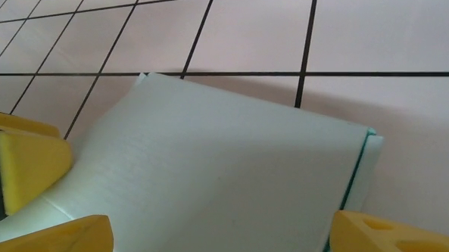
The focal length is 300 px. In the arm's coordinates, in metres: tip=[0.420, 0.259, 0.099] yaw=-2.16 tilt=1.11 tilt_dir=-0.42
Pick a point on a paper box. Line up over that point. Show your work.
Paper box: at (213, 184)
Spot straight below the gripper: (241, 245)
Offset right in the image: about -0.011 m
Offset up in the image: about 0.027 m
Image right, in the arm's axes = (cos(yaw), sin(yaw)) = (cos(-2.16), sin(-2.16)) = (-0.556, -0.831)
Image up, in the arm's axes = (-sin(yaw), cos(yaw)) = (0.831, -0.556)
Move = offset right * image right + offset up * image up = -0.011 * (-0.556, -0.831) + 0.027 * (0.831, -0.556) = (0.029, -0.006) m
Goal = tip + move = (0.420, 0.259) + (0.029, -0.006) = (0.449, 0.253) m
Distance to move = sqrt(0.029^2 + (-0.006)^2) = 0.030 m
Lined up to begin with (within 0.02 m)? 0.030 >= 0.02, so no
